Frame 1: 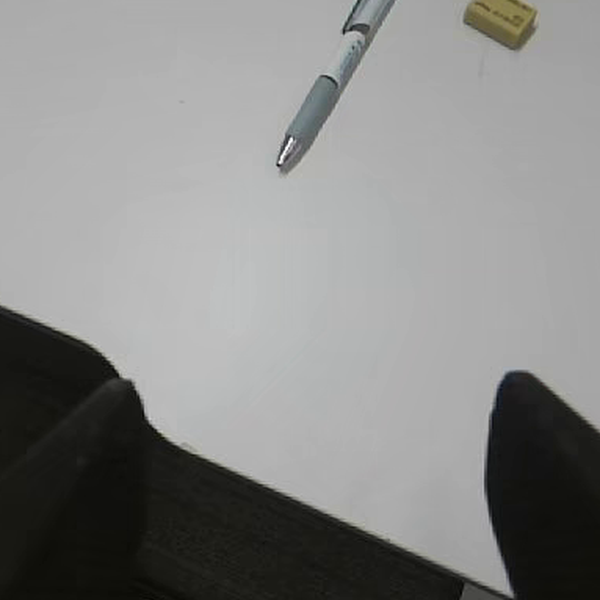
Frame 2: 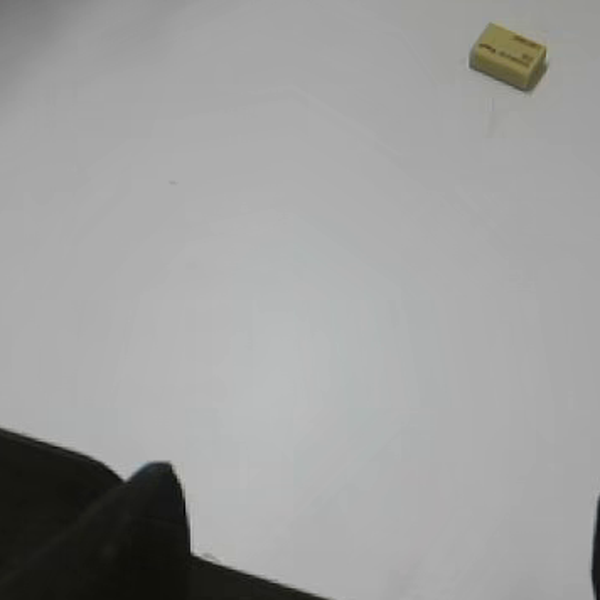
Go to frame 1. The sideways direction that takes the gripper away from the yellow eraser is left.
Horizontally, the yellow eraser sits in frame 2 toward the right.
